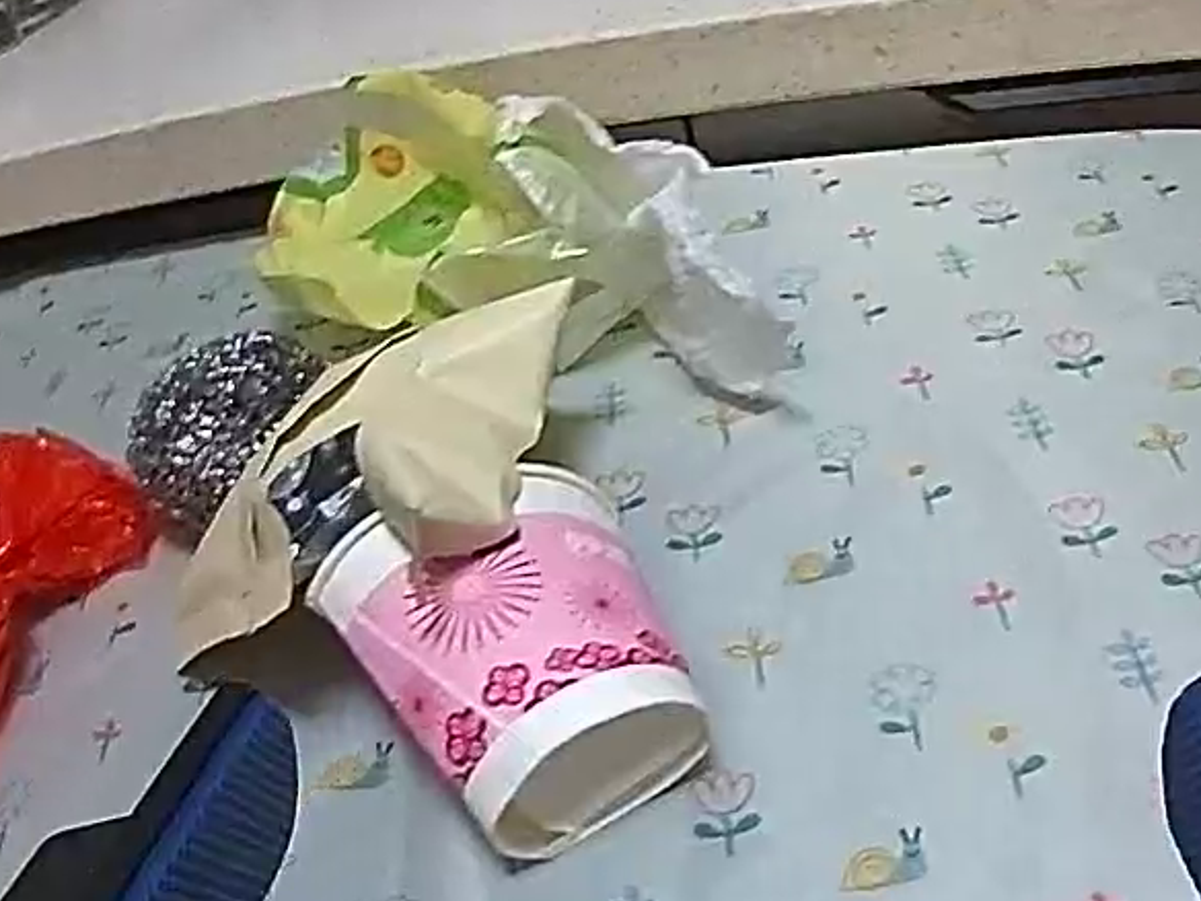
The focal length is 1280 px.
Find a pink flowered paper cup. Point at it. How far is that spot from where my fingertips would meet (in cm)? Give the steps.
Where the fingertips would meet: at (740, 717), depth ≈ 12.9 cm
Pink flowered paper cup: at (533, 675), depth ≈ 27.1 cm
Forward = object depth - fingertip depth = 27.1 - 12.9 = 14.2 cm
Right of the fingertips ≈ -4.4 cm
Down from the fingertips ≈ 3.1 cm
Distance = √(forward² + right² + down²) = √(14.2² + (-4.4)² + 3.1²) = 15.2 cm
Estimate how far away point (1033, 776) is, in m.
0.276
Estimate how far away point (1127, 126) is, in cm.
53.0
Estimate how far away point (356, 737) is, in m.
0.318
